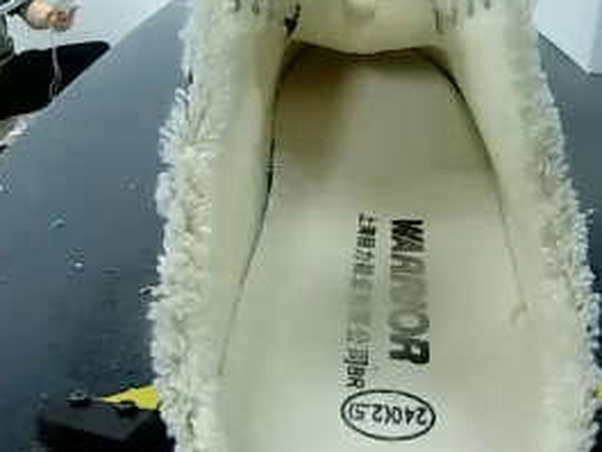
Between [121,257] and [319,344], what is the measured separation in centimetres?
10.3

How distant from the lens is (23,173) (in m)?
0.235

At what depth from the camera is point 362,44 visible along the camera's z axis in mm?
168

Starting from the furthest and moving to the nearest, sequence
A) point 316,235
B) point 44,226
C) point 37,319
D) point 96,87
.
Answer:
point 96,87 > point 44,226 > point 37,319 > point 316,235

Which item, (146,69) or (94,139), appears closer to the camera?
(94,139)

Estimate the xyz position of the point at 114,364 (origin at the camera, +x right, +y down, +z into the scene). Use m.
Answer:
(-0.058, 0.041, 0.134)

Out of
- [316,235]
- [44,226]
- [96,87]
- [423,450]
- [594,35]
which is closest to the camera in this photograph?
[423,450]

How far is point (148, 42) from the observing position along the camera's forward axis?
39.4 centimetres

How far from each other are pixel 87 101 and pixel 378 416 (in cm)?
29.7

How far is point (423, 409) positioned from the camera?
0.278 ft

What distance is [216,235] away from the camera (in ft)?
0.291

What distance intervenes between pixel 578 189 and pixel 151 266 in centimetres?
16.9

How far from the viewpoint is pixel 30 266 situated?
17.3 centimetres

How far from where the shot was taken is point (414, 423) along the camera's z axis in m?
0.083

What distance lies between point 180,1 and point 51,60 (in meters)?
0.951

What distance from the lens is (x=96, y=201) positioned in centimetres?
20.3

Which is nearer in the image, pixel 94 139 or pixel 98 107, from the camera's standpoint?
pixel 94 139

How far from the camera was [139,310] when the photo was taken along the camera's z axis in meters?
0.150

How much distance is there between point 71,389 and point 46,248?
7.5 centimetres

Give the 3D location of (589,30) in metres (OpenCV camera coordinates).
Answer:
(0.183, -0.128, 0.251)

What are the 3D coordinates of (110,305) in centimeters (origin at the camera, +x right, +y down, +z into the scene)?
(-6.6, 2.7, 15.3)

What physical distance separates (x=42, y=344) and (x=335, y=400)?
4.28 inches

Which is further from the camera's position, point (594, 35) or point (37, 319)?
point (594, 35)
